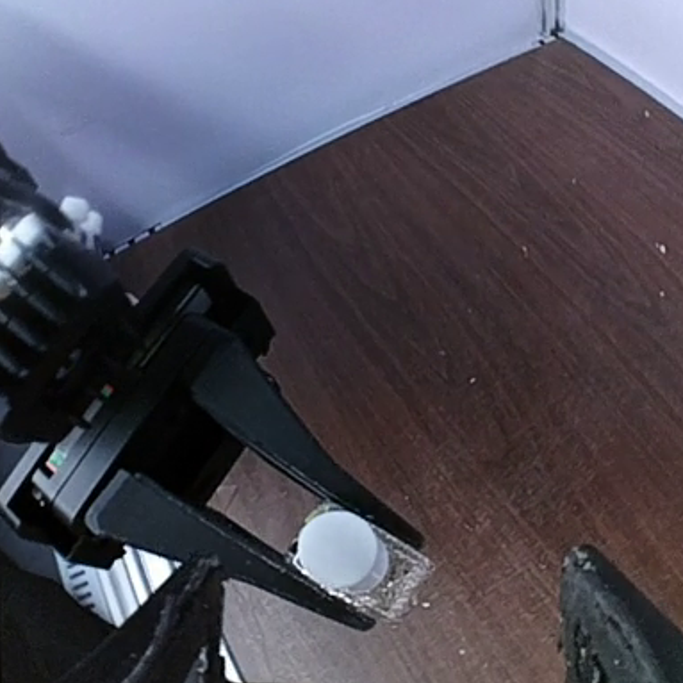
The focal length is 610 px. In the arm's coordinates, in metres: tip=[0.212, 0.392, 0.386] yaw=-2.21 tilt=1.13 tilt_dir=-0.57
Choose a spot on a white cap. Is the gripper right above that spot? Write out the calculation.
White cap: pixel (341, 553)
Spot straight below the gripper: (470, 664)
Error right in the image ≈ -0.017 m
Error up in the image ≈ 0.014 m
Image right, in the arm's axes = (cos(yaw), sin(yaw)) = (cos(-2.21), sin(-2.21)) = (-0.597, -0.803)
Image up, in the arm's axes = (-sin(yaw), cos(yaw)) = (0.803, -0.597)
Move = error right * image right + error up * image up = -0.017 * (-0.597, -0.803) + 0.014 * (0.803, -0.597) = (0.021, 0.005) m
Goal = tip + move = (0.212, 0.392) + (0.021, 0.005) = (0.233, 0.397) m
Length of the move = sqrt(0.021^2 + 0.005^2) = 0.022 m
Lined up (within 0.02 m)? 0.022 >= 0.02, so no
